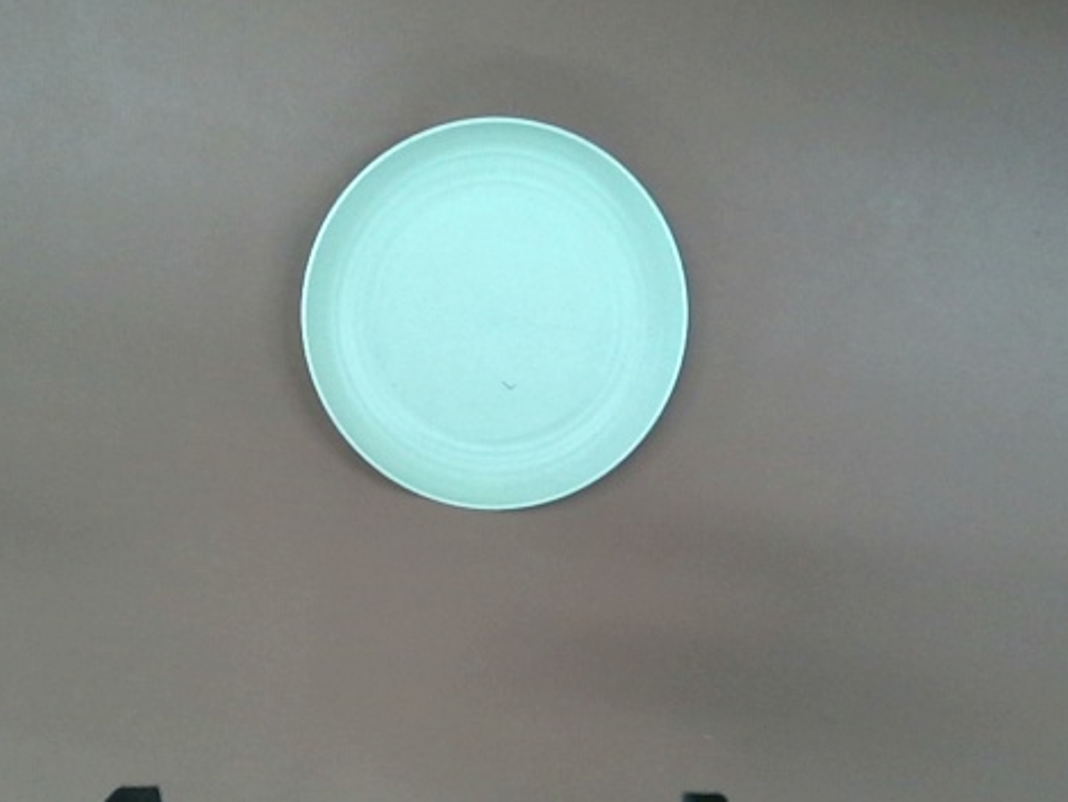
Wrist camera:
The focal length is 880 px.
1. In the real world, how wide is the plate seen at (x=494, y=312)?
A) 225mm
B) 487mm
A
